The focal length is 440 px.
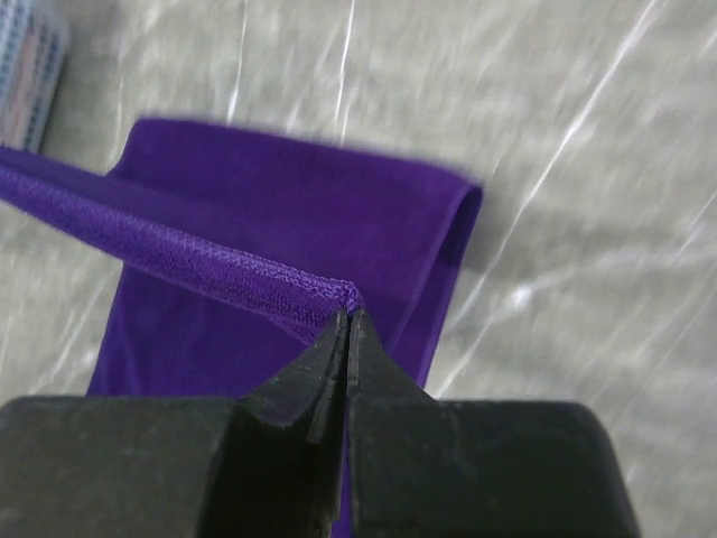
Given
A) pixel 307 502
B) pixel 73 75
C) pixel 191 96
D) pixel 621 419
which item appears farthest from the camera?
pixel 73 75

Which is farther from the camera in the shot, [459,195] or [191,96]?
[191,96]

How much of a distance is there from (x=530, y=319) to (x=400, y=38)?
23.3 centimetres

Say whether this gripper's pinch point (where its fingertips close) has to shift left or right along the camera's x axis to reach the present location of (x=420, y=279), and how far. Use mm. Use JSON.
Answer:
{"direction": "right", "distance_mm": 41}

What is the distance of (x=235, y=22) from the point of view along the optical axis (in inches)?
15.20

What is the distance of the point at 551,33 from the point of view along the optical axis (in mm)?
307

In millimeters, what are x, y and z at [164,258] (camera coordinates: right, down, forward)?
(-85, -4, 184)

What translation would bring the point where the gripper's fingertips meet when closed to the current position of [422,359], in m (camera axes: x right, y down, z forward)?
(0.045, 0.047, 0.162)

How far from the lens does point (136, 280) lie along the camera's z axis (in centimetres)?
38.5

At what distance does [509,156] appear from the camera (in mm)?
310

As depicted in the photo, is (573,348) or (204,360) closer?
(573,348)

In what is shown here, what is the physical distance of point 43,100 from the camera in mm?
424

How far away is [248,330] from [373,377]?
27.3 cm

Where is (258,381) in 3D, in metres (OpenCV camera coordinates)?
(-0.083, 0.088, 0.336)

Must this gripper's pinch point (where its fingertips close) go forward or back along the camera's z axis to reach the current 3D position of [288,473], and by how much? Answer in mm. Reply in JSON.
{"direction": "back", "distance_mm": 96}

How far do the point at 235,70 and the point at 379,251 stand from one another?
0.709 feet

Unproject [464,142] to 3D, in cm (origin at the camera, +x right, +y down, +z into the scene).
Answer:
(7.0, -9.0, 32.0)

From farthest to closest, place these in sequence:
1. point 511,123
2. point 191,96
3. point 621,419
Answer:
1. point 191,96
2. point 511,123
3. point 621,419

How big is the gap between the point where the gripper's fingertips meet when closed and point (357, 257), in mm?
162

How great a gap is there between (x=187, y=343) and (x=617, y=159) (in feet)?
1.141

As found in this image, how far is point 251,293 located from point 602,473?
0.152 m

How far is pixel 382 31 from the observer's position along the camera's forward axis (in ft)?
1.131

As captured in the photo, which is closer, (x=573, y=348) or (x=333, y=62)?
(x=573, y=348)

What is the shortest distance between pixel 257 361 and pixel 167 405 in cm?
31.9

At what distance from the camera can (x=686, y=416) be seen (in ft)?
0.878

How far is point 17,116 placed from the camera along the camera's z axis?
1.326 ft

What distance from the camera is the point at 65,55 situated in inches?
17.48
